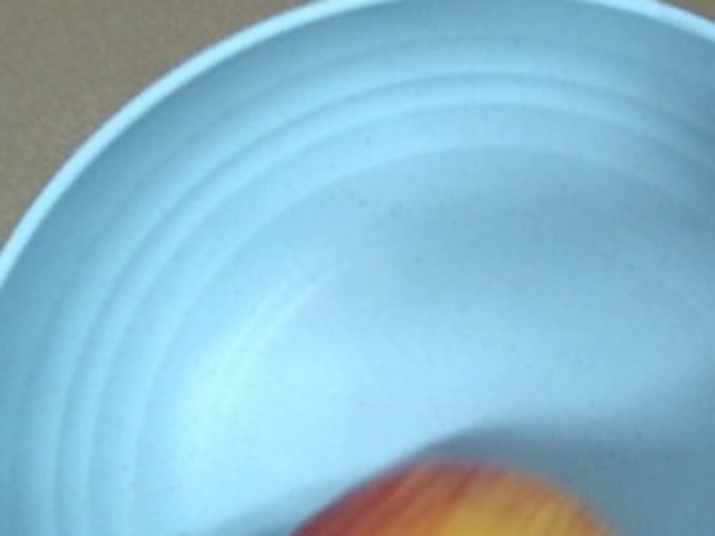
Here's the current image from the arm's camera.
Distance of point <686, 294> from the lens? Around 7.2 inches.
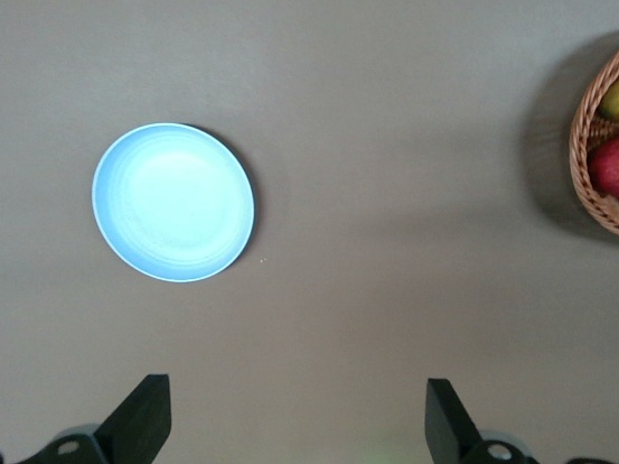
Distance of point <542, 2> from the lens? Around 18.9 inches.
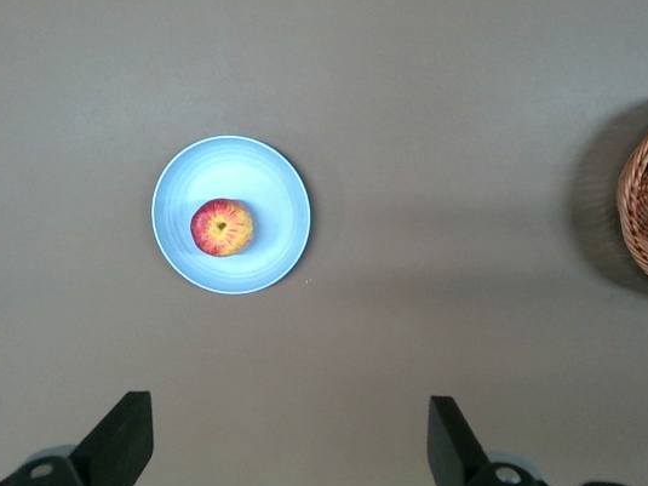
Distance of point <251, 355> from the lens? Around 25.4 inches.
